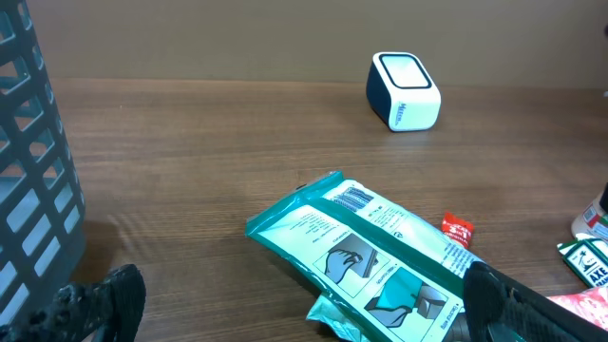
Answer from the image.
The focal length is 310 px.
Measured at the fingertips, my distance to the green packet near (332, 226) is 0.18m.
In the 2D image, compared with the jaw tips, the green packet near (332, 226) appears higher.
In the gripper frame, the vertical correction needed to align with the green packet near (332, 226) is 0.09m down.
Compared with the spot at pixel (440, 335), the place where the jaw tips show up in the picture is higher.
